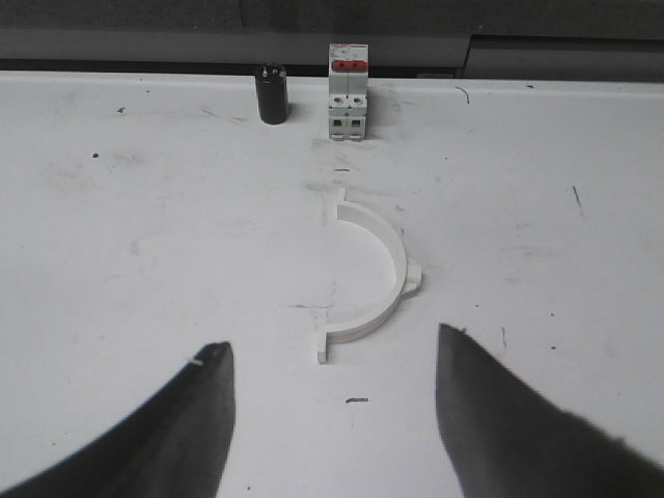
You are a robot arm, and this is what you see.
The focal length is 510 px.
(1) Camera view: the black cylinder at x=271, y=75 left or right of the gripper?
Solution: left
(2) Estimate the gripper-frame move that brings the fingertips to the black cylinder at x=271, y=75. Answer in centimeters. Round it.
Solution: 6 cm to the left, 4 cm up, 40 cm forward
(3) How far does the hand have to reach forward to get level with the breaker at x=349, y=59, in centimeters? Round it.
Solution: approx. 39 cm
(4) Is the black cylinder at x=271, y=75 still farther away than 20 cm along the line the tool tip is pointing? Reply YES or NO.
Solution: YES
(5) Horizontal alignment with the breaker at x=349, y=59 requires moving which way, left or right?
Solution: right
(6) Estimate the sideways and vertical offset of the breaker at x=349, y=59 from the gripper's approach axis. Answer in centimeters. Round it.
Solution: 1 cm to the right, 6 cm up
